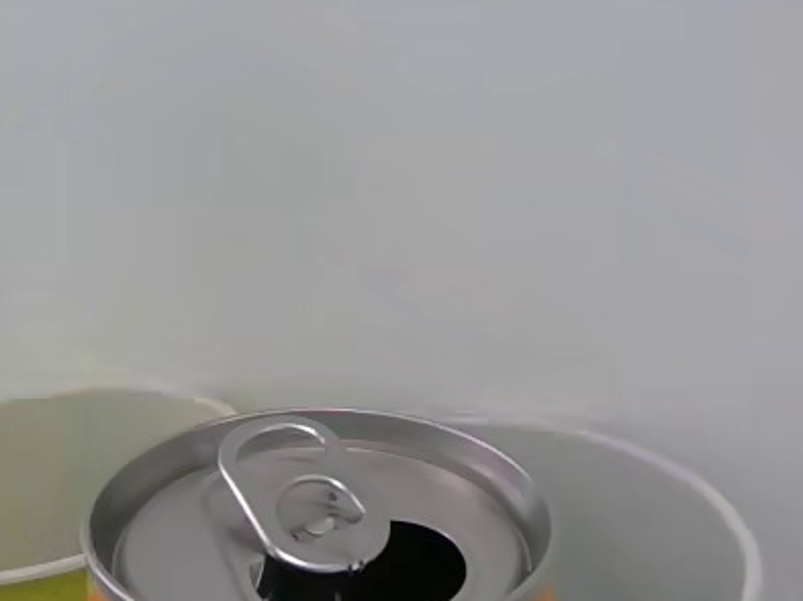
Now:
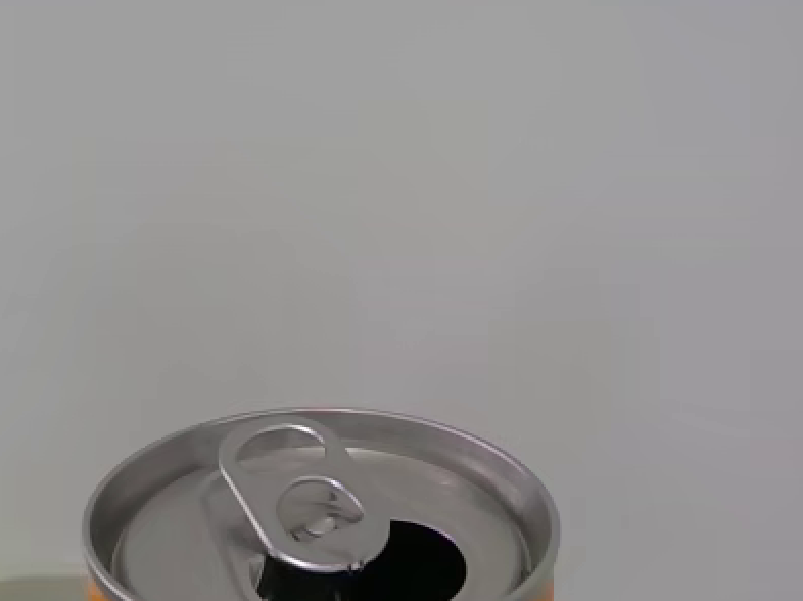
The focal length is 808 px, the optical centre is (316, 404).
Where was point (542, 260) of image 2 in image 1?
[543, 67]
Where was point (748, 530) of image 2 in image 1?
[717, 311]
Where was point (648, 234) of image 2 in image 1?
[629, 39]
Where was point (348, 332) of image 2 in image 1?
[384, 141]
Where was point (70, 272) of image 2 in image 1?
[160, 100]
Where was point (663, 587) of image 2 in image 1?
[645, 373]
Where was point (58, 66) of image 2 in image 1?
out of view
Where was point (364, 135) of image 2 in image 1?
out of view
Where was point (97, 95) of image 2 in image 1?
out of view
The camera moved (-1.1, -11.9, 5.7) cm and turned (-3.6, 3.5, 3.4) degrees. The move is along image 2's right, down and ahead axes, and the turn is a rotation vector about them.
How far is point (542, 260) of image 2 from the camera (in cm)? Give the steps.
Match in image 1: (543, 67)
Lens distortion: small
Corrected for the turn = (543, 67) rotated by (3.6, -3.5, -3.4) degrees = (474, -1)
Disparity in y = -1 − 260 = -261 px
Pixels from centre = -1 − 404 = -405 px
Depth = (focal length × move down − pixels from centre × move ahead) / disparity = (808 × (-11.9) − (-405) × 5.7) / (-261) = (-9615.2 − (-2308.5)) / (-261) = -7306.7 / (-261) = 28.0 cm
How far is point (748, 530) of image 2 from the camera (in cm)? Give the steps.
Match in image 1: (717, 311)
Lens distortion: small
Corrected for the turn = (717, 311) rotated by (3.6, -3.5, -3.4) degrees = (653, 241)
Disparity in y = 241 − 530 = -289 px
Pixels from centre = 241 − 404 = -163 px
Depth = (focal length × move down − pixels from centre × move ahead) / disparity = (808 × (-11.9) − (-163) × 5.7) / (-289) = (-9615.2 − (-929.1)) / (-289) = -8686.1 / (-289) = 30.1 cm
